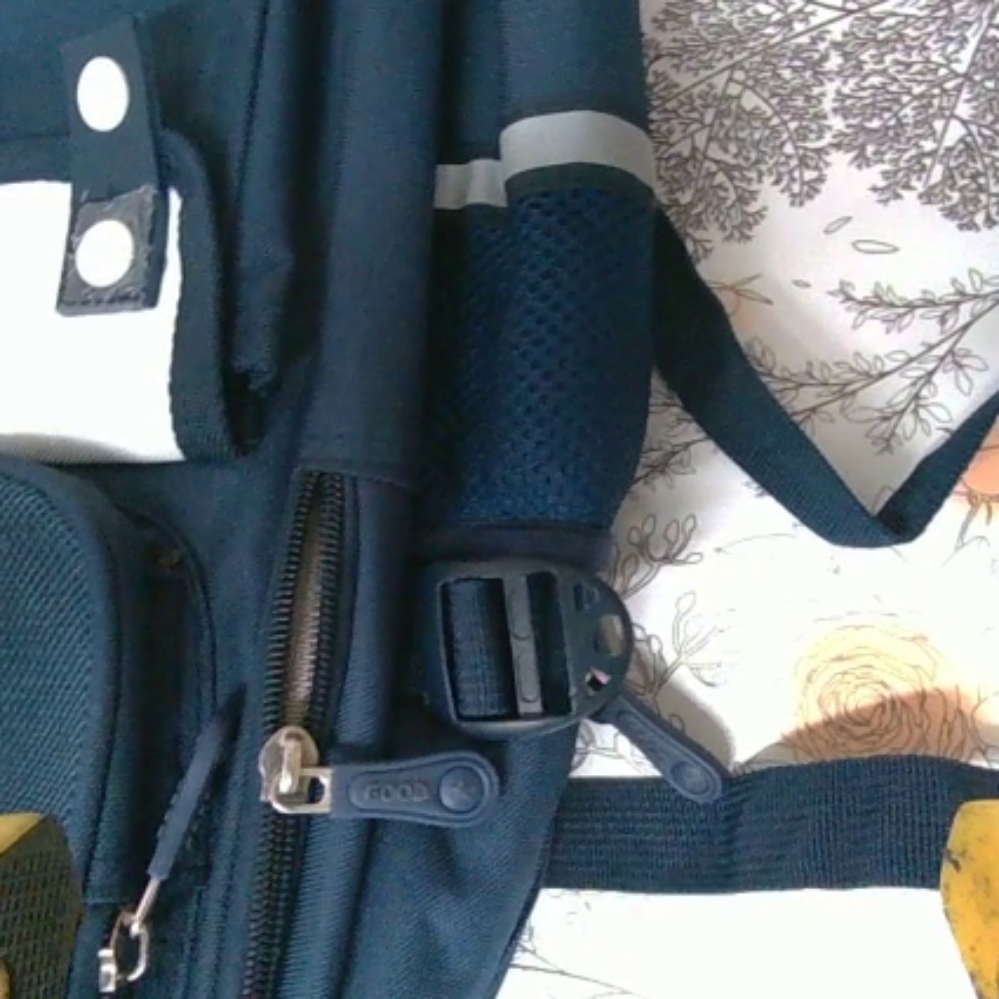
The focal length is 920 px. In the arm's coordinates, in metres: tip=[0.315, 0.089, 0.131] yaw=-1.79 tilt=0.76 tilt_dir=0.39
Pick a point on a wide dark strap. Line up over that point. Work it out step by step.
Wide dark strap: at (861, 821)
Spot straight below the gripper: (764, 742)
Gap right in the image ≈ 0.021 m
Gap up in the image ≈ -0.013 m
Image right, in the arm's axes = (cos(yaw), sin(yaw)) = (cos(-1.79), sin(-1.79)) = (-0.217, -0.976)
Image up, in the arm's axes = (-sin(yaw), cos(yaw)) = (0.976, -0.217)
Move = gap right · image right + gap up · image up = 0.021 · (-0.217, -0.976) + (-0.013) · (0.976, -0.217) = (-0.017, -0.018) m
New position = tip + move = (0.315, 0.089) + (-0.017, -0.018) = (0.298, 0.071) m
Distance to move = √((-0.017)² + (-0.018)²) = 0.025 m
Already lined up (within 0.02 m)? 0.025 ≥ 0.02, so no
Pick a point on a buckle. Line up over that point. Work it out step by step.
Buckle: at (527, 638)
Spot straight below the gripper: (764, 742)
Gap right in the image ≈ -0.029 m
Gap up in the image ≈ 0.022 m
Image right, in the arm's axes = (cos(yaw), sin(yaw)) = (cos(-1.79), sin(-1.79)) = (-0.217, -0.976)
Image up, in the arm's axes = (-sin(yaw), cos(yaw)) = (0.976, -0.217)
Move = gap right · image right + gap up · image up = -0.029 · (-0.217, -0.976) + 0.022 · (0.976, -0.217) = (0.028, 0.024) m
New position = tip + move = (0.315, 0.089) + (0.028, 0.024) = (0.343, 0.113) m
Distance to move = √(0.028² + 0.024²) = 0.037 m
Already lined up (within 0.02 m)? 0.037 ≥ 0.02, so no
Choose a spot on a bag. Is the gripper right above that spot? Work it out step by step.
Bag: at (215, 297)
Spot straight below the gripper: (764, 742)
Gap right in the image ≈ -0.081 m
Gap up in the image ≈ 0.089 m
Image right, in the arm's axes = (cos(yaw), sin(yaw)) = (cos(-1.79), sin(-1.79)) = (-0.217, -0.976)
Image up, in the arm's axes = (-sin(yaw), cos(yaw)) = (0.976, -0.217)
Move = gap right · image right + gap up · image up = -0.081 · (-0.217, -0.976) + 0.089 · (0.976, -0.217) = (0.104, 0.060) m
New position = tip + move = (0.315, 0.089) + (0.104, 0.060) = (0.419, 0.149) m
Distance to move = √(0.104² + 0.060²) = 0.120 m
Lined up (within 0.02 m)? 0.120 ≥ 0.02, so no
